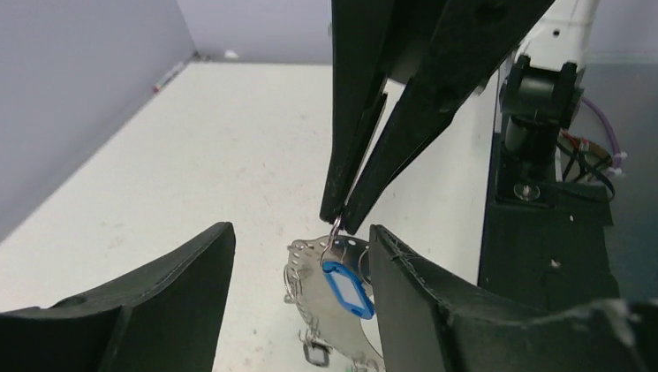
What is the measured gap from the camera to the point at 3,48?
58.7 cm

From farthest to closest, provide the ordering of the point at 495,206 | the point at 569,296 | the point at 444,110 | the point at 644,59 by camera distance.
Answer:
1. the point at 644,59
2. the point at 495,206
3. the point at 569,296
4. the point at 444,110

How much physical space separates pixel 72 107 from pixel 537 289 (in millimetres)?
820

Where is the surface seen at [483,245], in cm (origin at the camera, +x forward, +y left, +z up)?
(46.0, -18.3, -7.0)

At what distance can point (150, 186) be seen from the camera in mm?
628

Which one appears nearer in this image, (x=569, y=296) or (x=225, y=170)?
(x=569, y=296)

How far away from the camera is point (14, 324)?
0.135ft

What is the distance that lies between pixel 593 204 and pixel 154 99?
83.0 cm

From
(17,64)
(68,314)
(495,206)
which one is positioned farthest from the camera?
(17,64)

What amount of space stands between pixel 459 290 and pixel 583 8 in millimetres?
437

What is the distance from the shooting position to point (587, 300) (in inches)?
15.55

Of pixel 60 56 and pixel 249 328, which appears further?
pixel 60 56

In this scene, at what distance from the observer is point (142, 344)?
0.228ft

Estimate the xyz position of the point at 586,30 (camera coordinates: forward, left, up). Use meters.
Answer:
(0.408, -0.269, 0.163)

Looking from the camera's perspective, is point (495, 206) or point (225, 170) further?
point (225, 170)

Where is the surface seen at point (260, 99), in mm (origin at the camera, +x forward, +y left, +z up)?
(764, 137, 174)

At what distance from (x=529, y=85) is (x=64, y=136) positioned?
2.561 ft

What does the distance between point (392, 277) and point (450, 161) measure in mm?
497

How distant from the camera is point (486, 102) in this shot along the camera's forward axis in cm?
65.2

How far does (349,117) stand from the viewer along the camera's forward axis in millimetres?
150

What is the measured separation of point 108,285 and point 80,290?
51.9cm

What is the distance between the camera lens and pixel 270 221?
0.537 m

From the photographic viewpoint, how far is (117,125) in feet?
2.632
